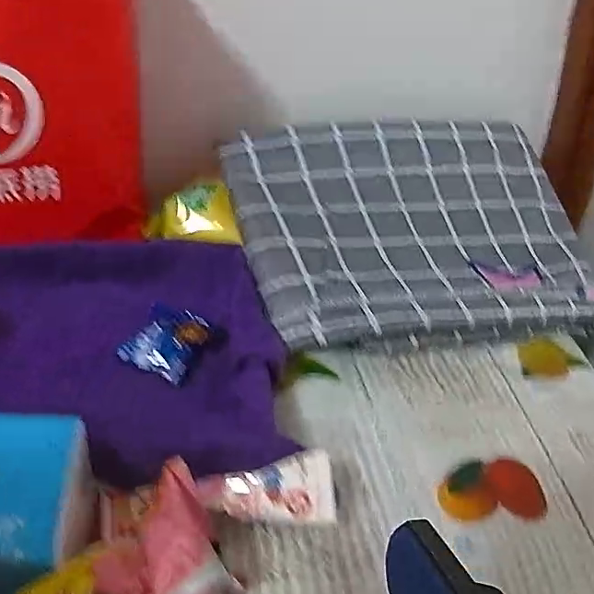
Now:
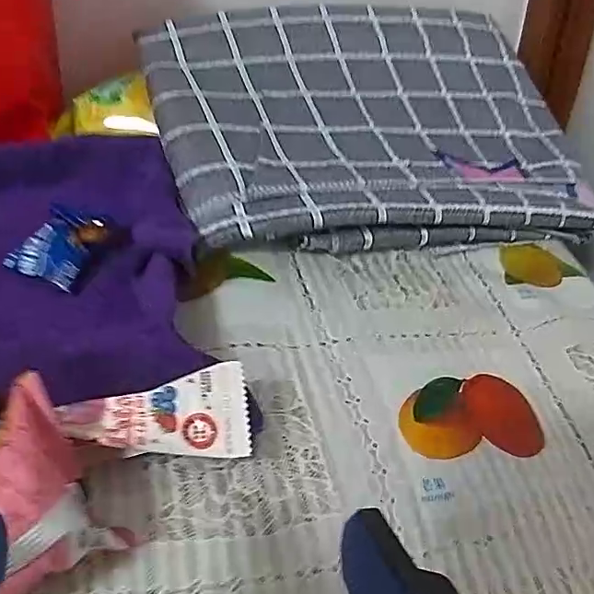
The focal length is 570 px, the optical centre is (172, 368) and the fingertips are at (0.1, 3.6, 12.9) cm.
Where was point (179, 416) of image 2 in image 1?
[282, 492]
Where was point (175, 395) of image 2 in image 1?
[280, 476]
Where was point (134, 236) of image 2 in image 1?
[230, 340]
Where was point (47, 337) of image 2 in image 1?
[161, 421]
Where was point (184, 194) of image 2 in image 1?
[268, 304]
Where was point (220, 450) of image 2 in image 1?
[313, 518]
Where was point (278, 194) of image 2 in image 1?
[344, 306]
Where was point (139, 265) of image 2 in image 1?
[237, 366]
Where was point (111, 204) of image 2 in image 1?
[206, 308]
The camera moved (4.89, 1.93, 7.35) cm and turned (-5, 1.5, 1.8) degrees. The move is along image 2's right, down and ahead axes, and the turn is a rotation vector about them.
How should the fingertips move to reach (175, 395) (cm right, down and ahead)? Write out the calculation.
In image 1: (280, 476)
Lens distortion: small
With the camera's turn undone = (280, 476) rotated by (5, -1.5, -1.8) degrees = (266, 422)
Parallax in x = 266 − 175 = 91 px
Pixels from centre = 266 − 172 = 94 px
Depth = (focal length × move right − pixels from centre × move ahead) / parallax = (570 × 4.89 − 94 × 7.35) / 91 = (2787.3 − 690.9) / 91 = 2096.4 / 91 = 23.0 cm
Right of the camera = (x − centre x) × depth / focal length = (175 − 172) × 23.0 / 570 = 0.1 cm
Down from the camera = (y − centre y) × depth / focal length = (395 − 368) × 23.0 / 570 = 1.1 cm
Offset = (right, down, depth) − fingertips = (0.1, 1.1, 23.0) − (0.1, 3.6, 12.9) = (0.0, -2.5, 10.1) cm
Between the fingers? no
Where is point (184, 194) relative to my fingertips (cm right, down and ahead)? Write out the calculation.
In image 1: (268, 304)
Lens distortion: small
With the camera's turn undone = (268, 304) rotated by (5, -1.5, -1.8) degrees = (251, 251)
Parallax in x = 251 − 184 = 67 px
Pixels from centre = 251 − 172 = 79 px
Depth = (focal length × move right − pixels from centre × move ahead) / parallax = (570 × 4.89 − 79 × 7.35) / 67 = (2787.3 − 580.65) / 67 = 2206.65 / 67 = 32.9 cm
Right of the camera ≈ 0.7 cm
Down from the camera ≈ -10.4 cm
Offset = (right, down, depth) − fingertips = (0.7, -10.4, 32.9) − (0.1, 3.6, 12.9) = (0.6, -14.0, 20.0) cm
Between the fingers? no
